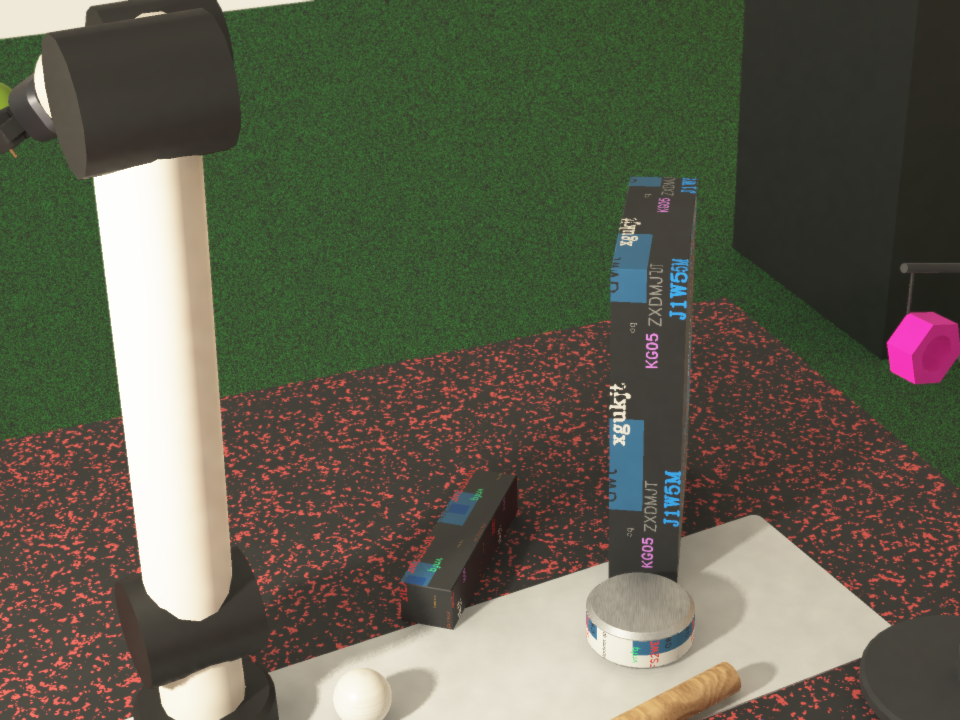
In terms of distance to the camera, which is greater: the nut at pixel (924, 347) or the ball at pixel (362, 695)?
the ball
Quick one: depth of the box at pixel (459, 549)?
1227mm
So which is further, pixel (376, 291) or the can at pixel (640, 620)?
pixel (376, 291)
How far is pixel (474, 405) from where the picture was taken?
1520mm
Need to know how much deeper pixel (534, 254) is than pixel (194, 709).
2283mm
Distance between the can at pixel (640, 620) and the ball at pixel (362, 695) please
223mm
What's the depth of pixel (207, 150) in this frame?
813mm
Where along the depth axis is pixel (156, 403), counting from the camera?
897mm
